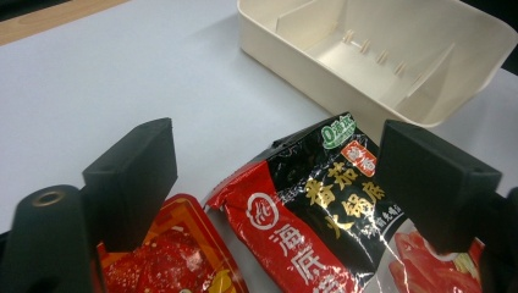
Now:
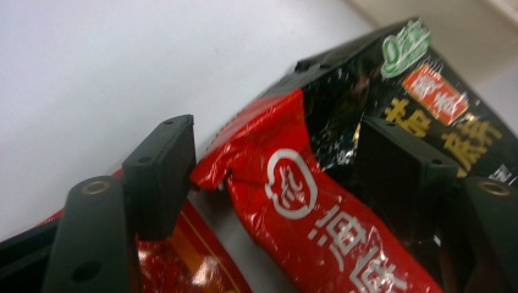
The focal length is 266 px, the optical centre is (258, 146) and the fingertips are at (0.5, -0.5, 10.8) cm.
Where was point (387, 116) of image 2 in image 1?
[329, 173]
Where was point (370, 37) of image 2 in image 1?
[315, 126]
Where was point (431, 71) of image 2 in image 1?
[359, 143]
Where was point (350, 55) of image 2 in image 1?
[298, 139]
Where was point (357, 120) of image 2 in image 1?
[307, 176]
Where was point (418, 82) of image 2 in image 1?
[351, 150]
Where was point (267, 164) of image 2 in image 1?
[248, 200]
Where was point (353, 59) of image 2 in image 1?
[300, 141]
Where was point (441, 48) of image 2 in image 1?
[364, 129]
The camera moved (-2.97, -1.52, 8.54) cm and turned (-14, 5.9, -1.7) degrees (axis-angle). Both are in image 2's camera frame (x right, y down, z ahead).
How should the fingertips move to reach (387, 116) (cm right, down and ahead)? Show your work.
In image 1: (329, 173)
Lens distortion: small
With the camera's turn undone = (329, 173) rotated by (14, -5.9, 1.7) degrees = (301, 109)
Parallax in x = 301 - 387 = -86 px
Pixels from centre = 301 - 258 = 43 px
Depth = (focal length * move right - pixels from centre * move ahead) / parallax = (266 * (-2.97) - 43 * 8.54) / (-86) = (-790.02 - 367.22) / (-86) = -1157.24 / (-86) = 13.5 cm
Right of the camera = (x - centre x) * depth / focal length = (387 - 258) * 13.5 / 266 = 6.5 cm
Down from the camera = (y - centre y) * depth / focal length = (116 - 146) * 13.5 / 266 = -1.5 cm
Offset = (right, down, depth) - fingertips = (6.5, -1.5, 13.5) - (0.5, -0.5, 10.8) = (6.0, -1.0, 2.7) cm
Between the fingers? no
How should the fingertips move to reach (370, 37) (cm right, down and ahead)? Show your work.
In image 1: (315, 126)
Lens distortion: small
With the camera's turn undone = (315, 126) rotated by (14, -5.9, 1.7) degrees = (290, 60)
Parallax in x = 290 - 370 = -80 px
Pixels from centre = 290 - 258 = 32 px
Depth = (focal length * move right - pixels from centre * move ahead) / parallax = (266 * (-2.97) - 32 * 8.54) / (-80) = (-790.02 - 273.28) / (-80) = -1063.3 / (-80) = 13.3 cm
Right of the camera = (x - centre x) * depth / focal length = (370 - 258) * 13.3 / 266 = 5.6 cm
Down from the camera = (y - centre y) * depth / focal length = (37 - 146) * 13.3 / 266 = -5.5 cm
Offset = (right, down, depth) - fingertips = (5.6, -5.5, 13.3) - (0.5, -0.5, 10.8) = (5.1, -5.0, 2.5) cm
Between the fingers? no
